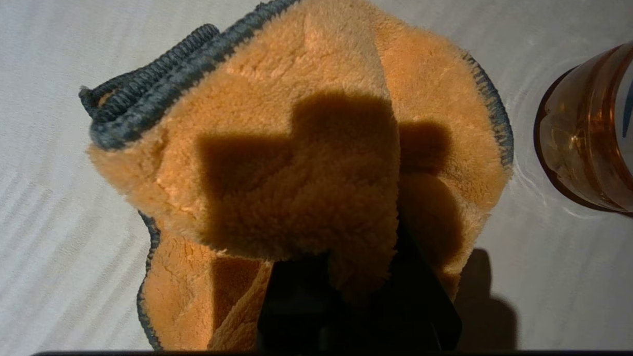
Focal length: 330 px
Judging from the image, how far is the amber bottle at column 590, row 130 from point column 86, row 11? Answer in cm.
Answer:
The distance is about 21.3 cm.
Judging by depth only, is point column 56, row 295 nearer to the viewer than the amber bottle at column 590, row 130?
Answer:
no
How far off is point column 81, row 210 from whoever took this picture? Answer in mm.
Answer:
About 147 mm.
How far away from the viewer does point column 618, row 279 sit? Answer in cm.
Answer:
Looks like 15.2 cm.
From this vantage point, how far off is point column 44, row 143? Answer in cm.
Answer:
Point column 44, row 143 sits about 14.7 cm away.
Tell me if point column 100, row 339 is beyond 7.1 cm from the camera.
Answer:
yes
